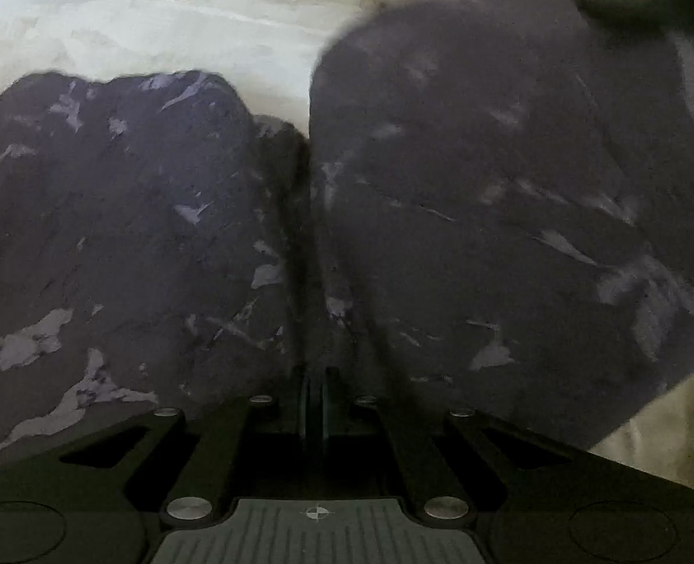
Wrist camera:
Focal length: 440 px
How far is the surface at column 381, row 511 from me, looking through this camera (millimeters)?
63
Judge whether the surface at column 103, row 545 lies more than 88mm away from the camera.
no
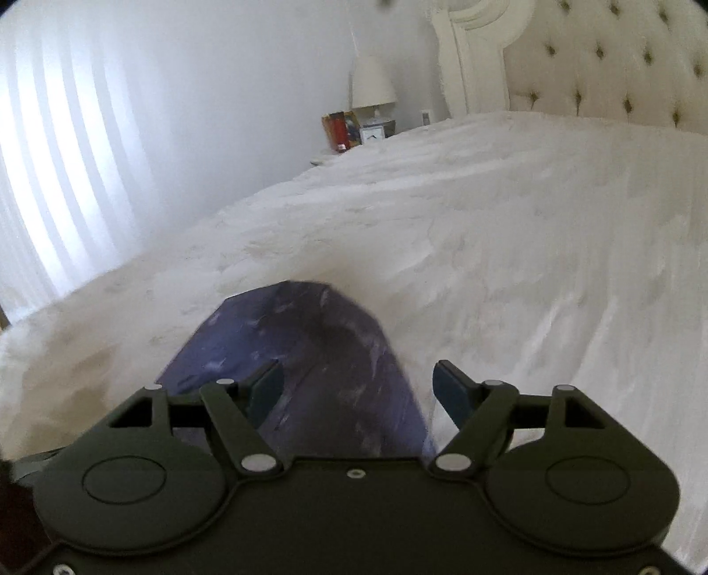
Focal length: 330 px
How far is the surface at column 352, row 291 from me, looking through this camera (millimeters)?
306
Judge whether the surface at column 419, row 391 lies more than 120mm away from the camera.
yes
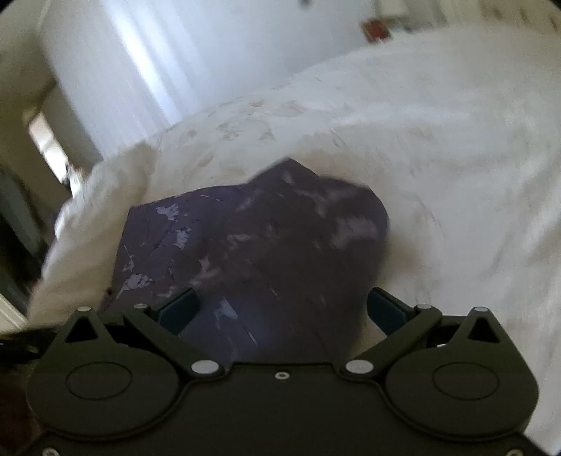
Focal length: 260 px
How far is the surface at column 433, row 287 from me, looking through this camera (millimeters)?
151
Judge whether the surface at column 446, row 168 lies more than 500mm away from the camera.
no
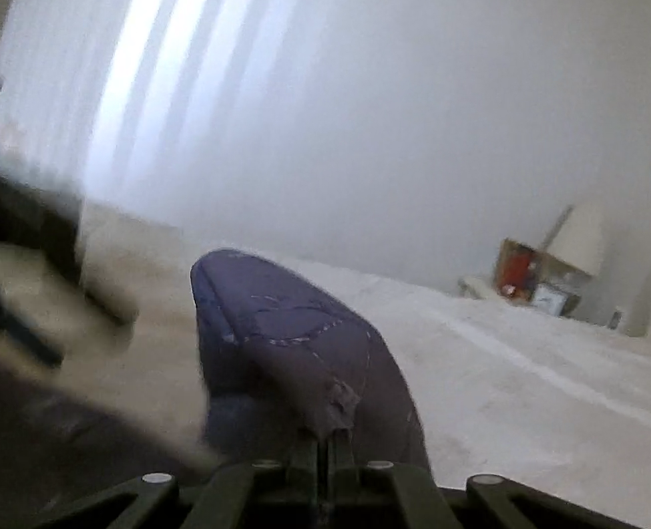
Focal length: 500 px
How far is the surface at column 519, row 417 from me, looking through this camera (millimeters)?
503
Judge whether the surface at column 555, row 200 lies more than 2000mm away from the camera.
no
